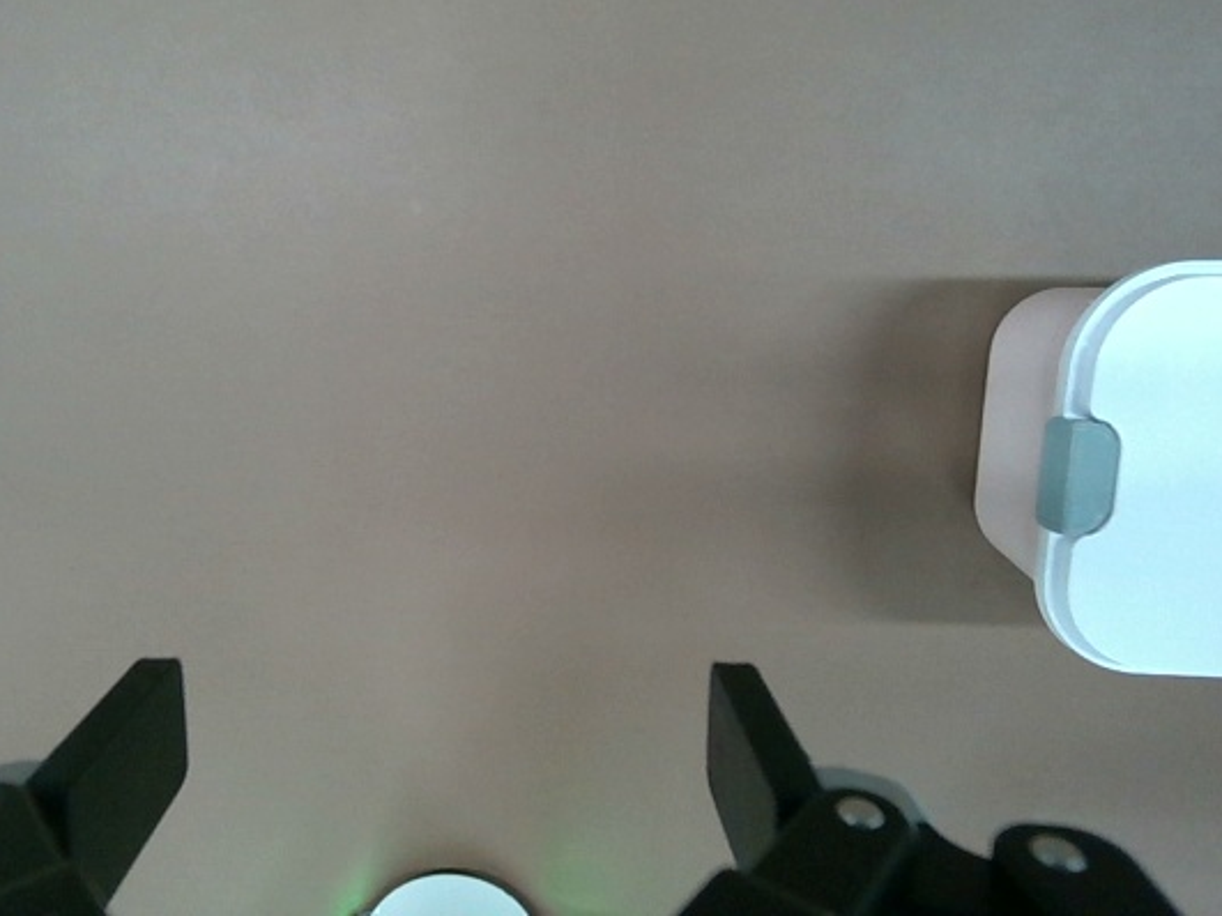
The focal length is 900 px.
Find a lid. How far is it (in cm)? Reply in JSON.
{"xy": [1135, 454], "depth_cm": 48.4}
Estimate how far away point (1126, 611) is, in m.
0.499
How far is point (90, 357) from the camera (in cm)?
65.4
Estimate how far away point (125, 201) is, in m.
0.636
